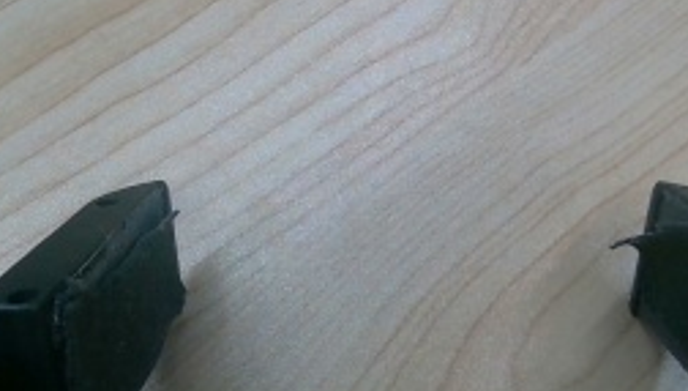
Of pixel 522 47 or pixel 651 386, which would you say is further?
pixel 522 47

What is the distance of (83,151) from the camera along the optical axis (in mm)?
118

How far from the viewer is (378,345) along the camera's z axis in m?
0.10

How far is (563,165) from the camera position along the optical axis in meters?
0.11

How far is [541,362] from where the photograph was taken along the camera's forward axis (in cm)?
9.7

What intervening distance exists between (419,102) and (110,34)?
0.07 meters

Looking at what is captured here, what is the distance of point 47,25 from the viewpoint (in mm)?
133

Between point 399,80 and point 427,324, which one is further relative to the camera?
point 399,80

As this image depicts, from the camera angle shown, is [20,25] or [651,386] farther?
[20,25]

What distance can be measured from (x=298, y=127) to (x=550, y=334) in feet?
0.20

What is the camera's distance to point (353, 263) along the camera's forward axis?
10.6 centimetres

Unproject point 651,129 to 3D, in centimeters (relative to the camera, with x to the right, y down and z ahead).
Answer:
(6.2, -1.3, 11.7)

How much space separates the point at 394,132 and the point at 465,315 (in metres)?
0.04

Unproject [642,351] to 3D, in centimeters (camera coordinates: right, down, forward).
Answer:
(5.1, 2.7, 9.8)

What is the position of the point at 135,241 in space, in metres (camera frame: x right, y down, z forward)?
(-0.027, 0.006, 0.076)

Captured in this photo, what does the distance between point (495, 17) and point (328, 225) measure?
61mm

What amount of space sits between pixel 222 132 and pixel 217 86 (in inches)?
0.46

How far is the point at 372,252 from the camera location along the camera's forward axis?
4.19 inches

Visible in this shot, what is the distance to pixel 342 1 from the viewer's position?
0.13 meters

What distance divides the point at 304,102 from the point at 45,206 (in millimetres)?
53

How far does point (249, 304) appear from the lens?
10.3 centimetres
